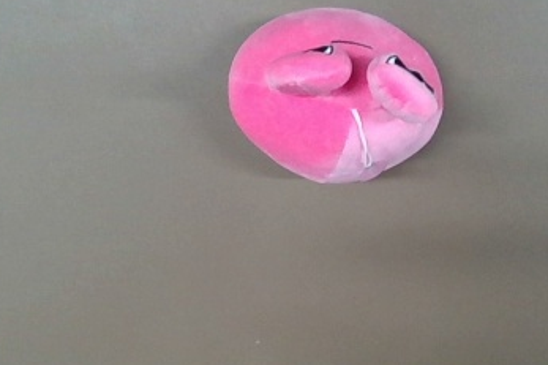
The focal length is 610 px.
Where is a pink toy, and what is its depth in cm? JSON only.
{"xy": [334, 90], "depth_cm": 46.2}
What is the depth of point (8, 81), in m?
0.615
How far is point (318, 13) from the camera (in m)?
0.513
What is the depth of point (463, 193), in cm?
62.7
